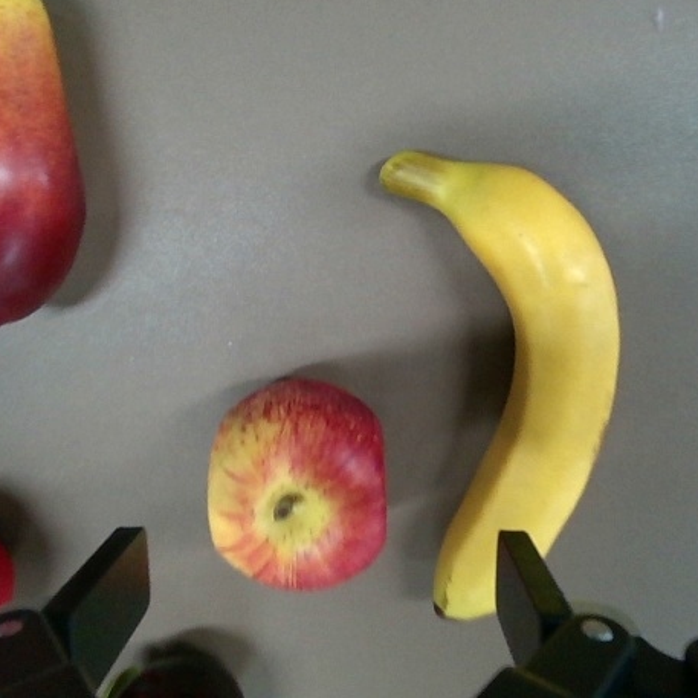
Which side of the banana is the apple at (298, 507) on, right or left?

Left

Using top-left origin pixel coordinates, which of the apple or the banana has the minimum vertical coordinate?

The banana

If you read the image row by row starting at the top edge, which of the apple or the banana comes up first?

The banana

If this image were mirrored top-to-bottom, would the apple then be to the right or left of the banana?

Left

